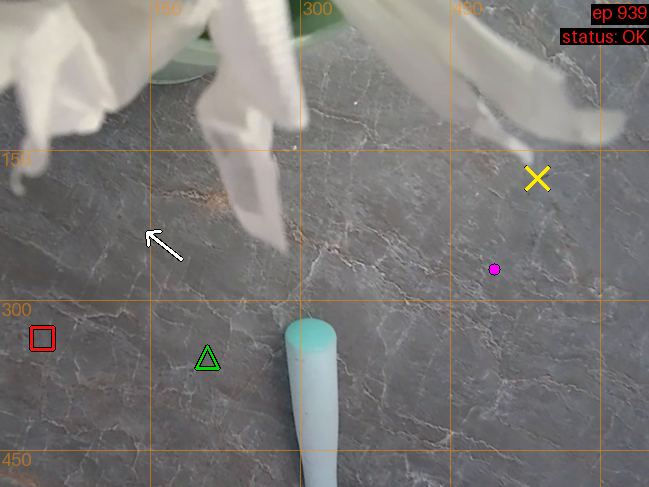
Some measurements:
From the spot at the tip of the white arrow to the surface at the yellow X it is 9.0 inches.
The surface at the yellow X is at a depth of 13.5 inches.
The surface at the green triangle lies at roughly 11.2 inches from the camera.
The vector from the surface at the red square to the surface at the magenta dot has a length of 10.0 inches.
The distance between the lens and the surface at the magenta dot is 13.5 inches.
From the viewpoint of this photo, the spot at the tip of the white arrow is 10.0 inches away.
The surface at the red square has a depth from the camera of 9.7 inches.
